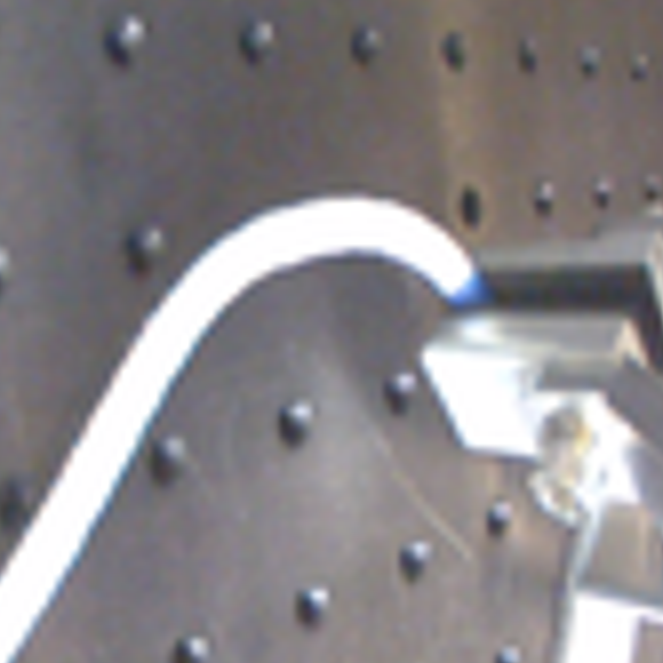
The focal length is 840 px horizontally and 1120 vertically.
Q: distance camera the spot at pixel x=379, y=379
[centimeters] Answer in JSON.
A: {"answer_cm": 15.5}
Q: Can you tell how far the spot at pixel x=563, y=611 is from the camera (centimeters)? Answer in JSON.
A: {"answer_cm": 19.0}
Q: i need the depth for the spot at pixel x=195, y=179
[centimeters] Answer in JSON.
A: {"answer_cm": 13.3}
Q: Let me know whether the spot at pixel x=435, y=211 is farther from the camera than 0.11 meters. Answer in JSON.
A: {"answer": true}
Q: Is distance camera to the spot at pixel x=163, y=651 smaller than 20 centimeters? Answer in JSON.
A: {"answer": true}
